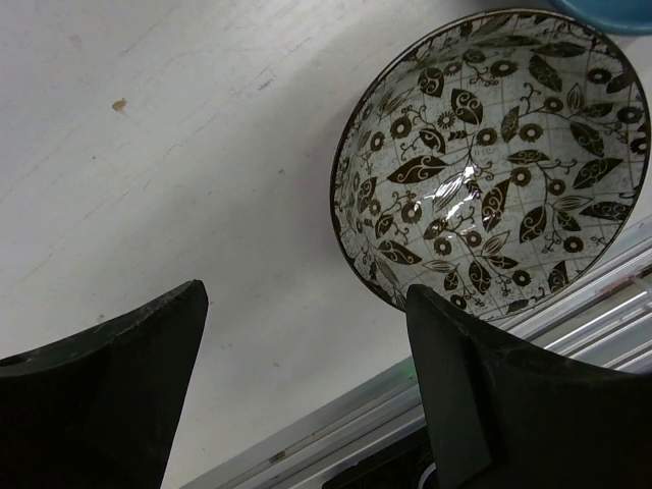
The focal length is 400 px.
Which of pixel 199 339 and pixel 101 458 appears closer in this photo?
pixel 101 458

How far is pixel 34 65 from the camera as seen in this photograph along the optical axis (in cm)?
17.3

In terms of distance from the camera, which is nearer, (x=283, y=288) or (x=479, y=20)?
(x=479, y=20)

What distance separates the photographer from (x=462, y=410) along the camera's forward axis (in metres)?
0.088

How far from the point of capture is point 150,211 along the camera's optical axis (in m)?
0.203

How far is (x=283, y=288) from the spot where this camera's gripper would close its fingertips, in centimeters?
7.7

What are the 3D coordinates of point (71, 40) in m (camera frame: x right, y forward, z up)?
(-0.106, 0.170, 0.090)

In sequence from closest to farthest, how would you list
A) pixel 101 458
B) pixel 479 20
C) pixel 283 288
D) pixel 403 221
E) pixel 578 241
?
pixel 101 458
pixel 479 20
pixel 578 241
pixel 403 221
pixel 283 288

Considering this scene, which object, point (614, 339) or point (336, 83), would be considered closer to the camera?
point (336, 83)

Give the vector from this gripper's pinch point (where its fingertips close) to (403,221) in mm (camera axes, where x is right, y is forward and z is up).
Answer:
(46, 43, 30)

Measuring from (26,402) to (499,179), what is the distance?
186mm

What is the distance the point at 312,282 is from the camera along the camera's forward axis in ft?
0.735

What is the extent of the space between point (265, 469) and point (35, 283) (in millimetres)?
196

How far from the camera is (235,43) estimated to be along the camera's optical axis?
174 mm

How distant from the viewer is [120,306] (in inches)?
8.83

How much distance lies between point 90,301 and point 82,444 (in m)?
0.170

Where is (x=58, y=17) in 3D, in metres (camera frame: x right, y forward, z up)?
(-0.109, 0.167, 0.097)

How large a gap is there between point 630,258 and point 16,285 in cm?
34.7

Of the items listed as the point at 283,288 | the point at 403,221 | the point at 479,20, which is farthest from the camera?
the point at 283,288

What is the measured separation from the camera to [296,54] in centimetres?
17.7

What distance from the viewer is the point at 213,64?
17.7cm

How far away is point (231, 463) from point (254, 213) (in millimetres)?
189

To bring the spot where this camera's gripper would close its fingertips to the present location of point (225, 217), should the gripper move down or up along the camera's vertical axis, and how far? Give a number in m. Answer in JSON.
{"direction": "up", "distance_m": 0.033}

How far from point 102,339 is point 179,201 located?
12.1 centimetres

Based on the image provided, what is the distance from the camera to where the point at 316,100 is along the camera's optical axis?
18.5 cm

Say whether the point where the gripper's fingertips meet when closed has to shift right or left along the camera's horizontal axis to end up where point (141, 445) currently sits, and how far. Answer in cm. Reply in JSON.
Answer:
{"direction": "left", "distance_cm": 3.8}

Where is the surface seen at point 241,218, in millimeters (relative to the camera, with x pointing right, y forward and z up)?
(-39, 207, 15)
